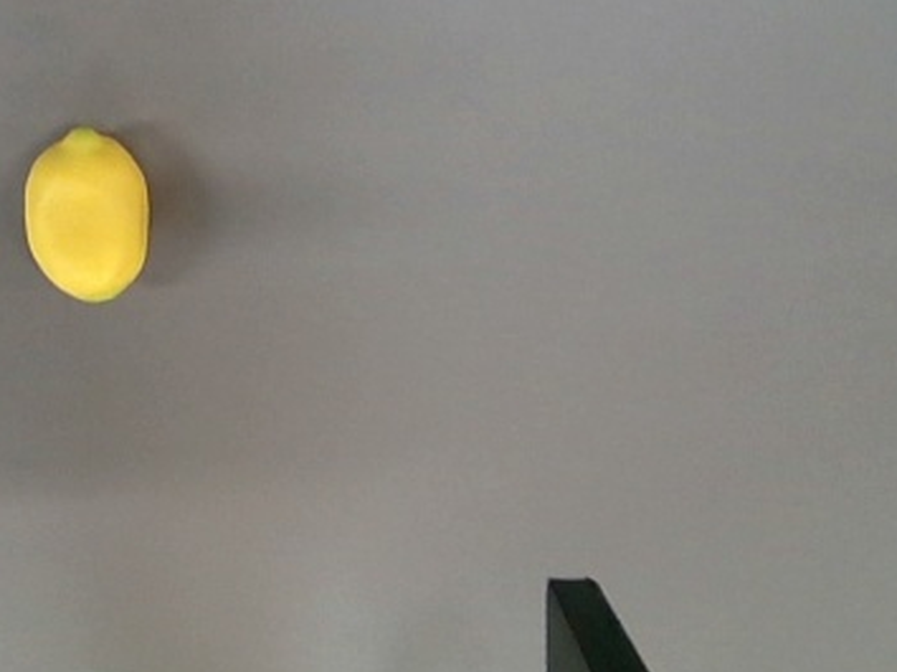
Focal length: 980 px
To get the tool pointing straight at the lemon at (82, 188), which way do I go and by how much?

Left 0.104 m and up 0.049 m.

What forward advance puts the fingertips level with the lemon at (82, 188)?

0.325 m.

